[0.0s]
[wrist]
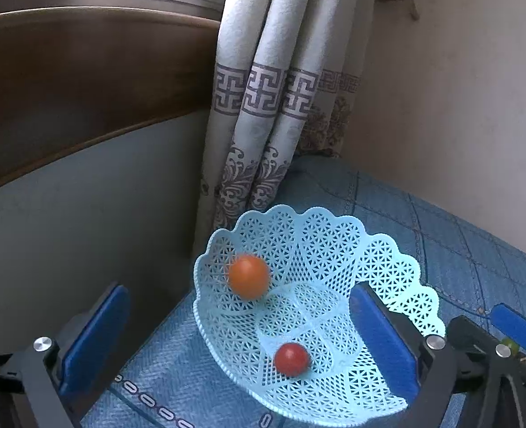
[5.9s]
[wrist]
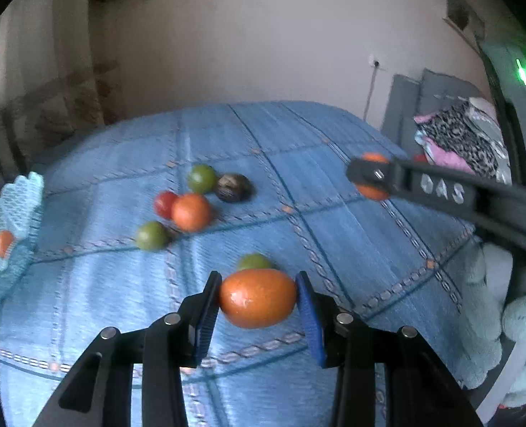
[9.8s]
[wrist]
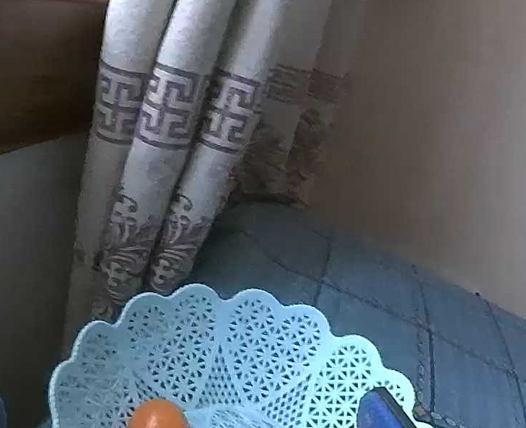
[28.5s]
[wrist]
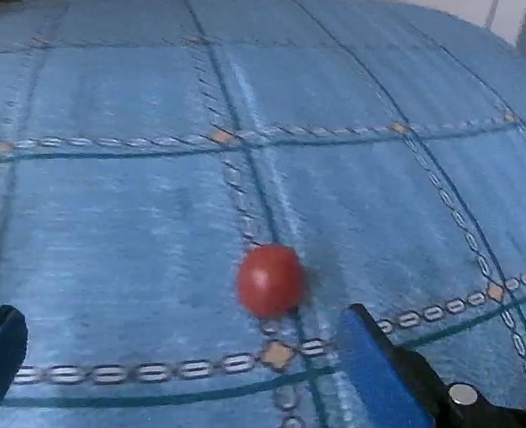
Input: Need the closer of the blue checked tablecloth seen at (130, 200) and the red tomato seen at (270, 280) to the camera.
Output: The red tomato
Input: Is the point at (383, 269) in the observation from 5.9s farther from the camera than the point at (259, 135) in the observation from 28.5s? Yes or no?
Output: No
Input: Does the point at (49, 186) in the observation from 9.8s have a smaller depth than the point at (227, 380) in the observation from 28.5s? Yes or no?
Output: No
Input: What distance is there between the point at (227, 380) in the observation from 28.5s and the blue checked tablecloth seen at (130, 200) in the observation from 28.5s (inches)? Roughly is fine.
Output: 4 inches
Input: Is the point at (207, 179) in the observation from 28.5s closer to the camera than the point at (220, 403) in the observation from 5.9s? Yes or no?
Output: No
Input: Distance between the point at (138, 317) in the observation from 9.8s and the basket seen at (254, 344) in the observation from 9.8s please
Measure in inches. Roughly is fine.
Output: 3 inches
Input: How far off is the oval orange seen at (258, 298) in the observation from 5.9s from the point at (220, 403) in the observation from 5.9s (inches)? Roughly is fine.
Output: 3 inches
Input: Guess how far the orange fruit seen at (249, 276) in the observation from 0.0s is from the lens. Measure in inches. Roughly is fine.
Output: 9 inches
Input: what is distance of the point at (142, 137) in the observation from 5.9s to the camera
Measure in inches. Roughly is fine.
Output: 14 inches
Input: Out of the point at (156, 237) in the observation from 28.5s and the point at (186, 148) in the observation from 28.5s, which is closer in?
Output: The point at (156, 237) in the observation from 28.5s
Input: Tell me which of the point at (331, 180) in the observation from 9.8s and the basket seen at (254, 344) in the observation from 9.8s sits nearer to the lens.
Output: The basket seen at (254, 344) in the observation from 9.8s
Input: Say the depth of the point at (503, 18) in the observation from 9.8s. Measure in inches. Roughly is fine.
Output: 38 inches
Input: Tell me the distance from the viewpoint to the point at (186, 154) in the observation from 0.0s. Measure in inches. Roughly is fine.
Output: 13 inches
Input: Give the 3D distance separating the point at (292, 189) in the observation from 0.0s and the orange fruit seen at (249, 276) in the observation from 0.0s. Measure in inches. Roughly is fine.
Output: 8 inches
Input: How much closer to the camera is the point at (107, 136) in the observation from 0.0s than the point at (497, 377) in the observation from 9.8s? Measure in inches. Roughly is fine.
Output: 8 inches
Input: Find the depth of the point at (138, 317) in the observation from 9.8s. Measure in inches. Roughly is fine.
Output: 10 inches
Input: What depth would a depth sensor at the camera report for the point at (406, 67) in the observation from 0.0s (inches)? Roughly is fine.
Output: 35 inches
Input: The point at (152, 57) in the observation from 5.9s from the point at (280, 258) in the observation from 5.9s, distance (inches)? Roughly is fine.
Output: 45 inches
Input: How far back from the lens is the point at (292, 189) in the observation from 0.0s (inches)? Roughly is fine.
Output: 16 inches
